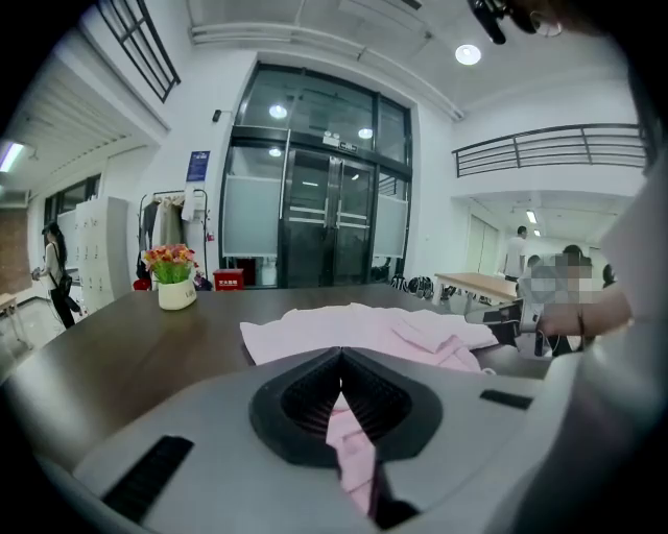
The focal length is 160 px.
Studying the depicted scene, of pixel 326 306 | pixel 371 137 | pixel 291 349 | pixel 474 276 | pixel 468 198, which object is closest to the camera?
pixel 291 349

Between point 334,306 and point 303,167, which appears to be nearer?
point 334,306

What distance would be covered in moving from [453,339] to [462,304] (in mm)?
3276

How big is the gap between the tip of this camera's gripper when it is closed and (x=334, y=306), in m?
0.406

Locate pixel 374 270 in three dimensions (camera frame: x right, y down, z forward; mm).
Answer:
(763, 28, 3237)

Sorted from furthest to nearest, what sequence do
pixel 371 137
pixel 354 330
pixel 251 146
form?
pixel 371 137 > pixel 251 146 > pixel 354 330

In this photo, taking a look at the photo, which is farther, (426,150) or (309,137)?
(426,150)

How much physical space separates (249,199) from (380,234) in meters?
2.415

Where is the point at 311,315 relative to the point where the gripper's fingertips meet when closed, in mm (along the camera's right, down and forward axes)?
(-78, 71, 302)

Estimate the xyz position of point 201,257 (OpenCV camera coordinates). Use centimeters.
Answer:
(-183.3, -16.6, 175.1)

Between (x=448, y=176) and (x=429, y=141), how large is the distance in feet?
3.124

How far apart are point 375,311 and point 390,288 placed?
33.3 cm

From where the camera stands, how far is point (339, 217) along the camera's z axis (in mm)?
2660

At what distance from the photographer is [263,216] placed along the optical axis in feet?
7.455

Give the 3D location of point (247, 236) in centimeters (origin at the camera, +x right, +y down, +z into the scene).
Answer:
(-139.9, -51.8, 224.8)

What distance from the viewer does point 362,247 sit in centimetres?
293.7

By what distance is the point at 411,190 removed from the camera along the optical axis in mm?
3003

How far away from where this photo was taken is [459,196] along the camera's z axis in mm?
2978

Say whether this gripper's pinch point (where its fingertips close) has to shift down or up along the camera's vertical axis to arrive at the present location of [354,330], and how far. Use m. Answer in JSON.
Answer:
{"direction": "down", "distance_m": 0.091}

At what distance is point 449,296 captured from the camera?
2814 millimetres

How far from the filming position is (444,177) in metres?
2.970

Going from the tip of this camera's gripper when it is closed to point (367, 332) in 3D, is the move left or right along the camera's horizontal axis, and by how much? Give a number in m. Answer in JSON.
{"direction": "right", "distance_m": 0.063}

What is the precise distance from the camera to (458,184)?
9.569ft

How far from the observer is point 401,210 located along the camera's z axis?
3.121 metres

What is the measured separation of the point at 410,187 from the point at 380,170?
80.3 cm

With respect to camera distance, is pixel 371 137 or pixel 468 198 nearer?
pixel 371 137

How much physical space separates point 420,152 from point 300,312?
3.893 metres
